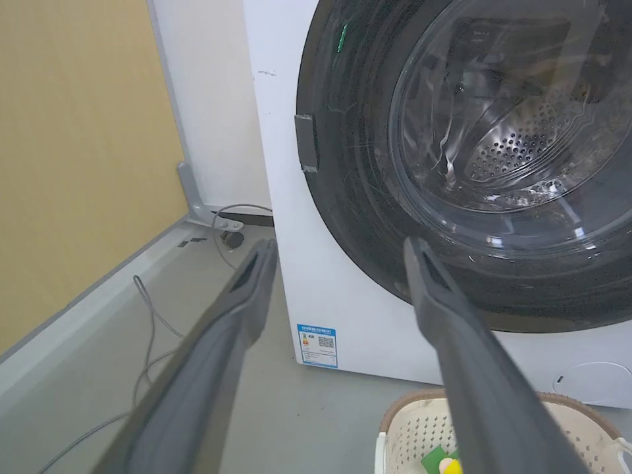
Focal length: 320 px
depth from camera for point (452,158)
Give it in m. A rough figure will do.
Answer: ~0.39 m
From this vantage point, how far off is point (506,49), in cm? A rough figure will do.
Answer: ~31 cm
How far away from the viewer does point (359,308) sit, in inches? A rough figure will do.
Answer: ~20 in
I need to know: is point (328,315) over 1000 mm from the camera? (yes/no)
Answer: no
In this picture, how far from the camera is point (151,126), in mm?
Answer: ~940 mm
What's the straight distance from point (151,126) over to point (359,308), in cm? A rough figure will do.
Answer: ~81 cm
